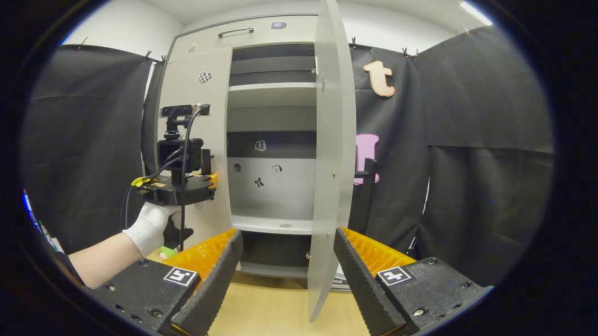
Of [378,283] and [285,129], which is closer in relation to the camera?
[378,283]

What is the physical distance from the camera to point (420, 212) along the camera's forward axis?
1.016 m

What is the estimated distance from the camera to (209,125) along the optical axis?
1.392ft

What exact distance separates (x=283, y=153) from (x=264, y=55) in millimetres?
475

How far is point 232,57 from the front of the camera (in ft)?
1.546

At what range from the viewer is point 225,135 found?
43.4 cm

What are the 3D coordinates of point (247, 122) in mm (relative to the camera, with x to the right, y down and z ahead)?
(-231, -231, 763)

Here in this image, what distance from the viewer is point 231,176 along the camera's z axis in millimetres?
825

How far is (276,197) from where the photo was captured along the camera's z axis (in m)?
0.840

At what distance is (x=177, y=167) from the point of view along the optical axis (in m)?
0.251

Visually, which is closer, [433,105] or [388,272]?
[388,272]

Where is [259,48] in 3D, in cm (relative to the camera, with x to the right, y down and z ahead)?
(-11.1, -41.1, 42.2)

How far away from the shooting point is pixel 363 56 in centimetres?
95.1

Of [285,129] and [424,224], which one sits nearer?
[285,129]

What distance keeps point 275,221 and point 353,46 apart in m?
1.314

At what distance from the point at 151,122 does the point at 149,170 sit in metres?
0.354

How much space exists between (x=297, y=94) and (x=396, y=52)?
1100mm
